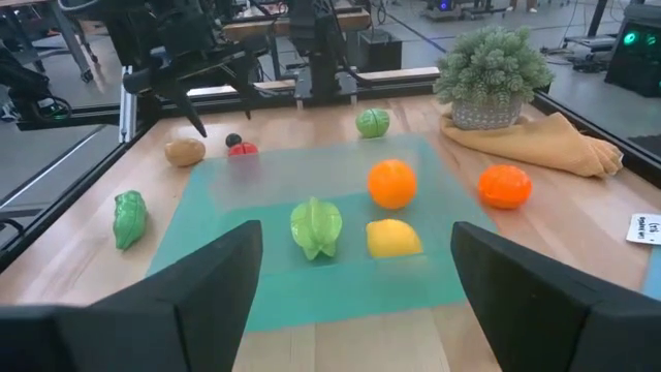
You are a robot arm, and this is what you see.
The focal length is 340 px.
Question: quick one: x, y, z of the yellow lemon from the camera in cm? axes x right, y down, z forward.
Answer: (5.6, 5.0, 29.1)

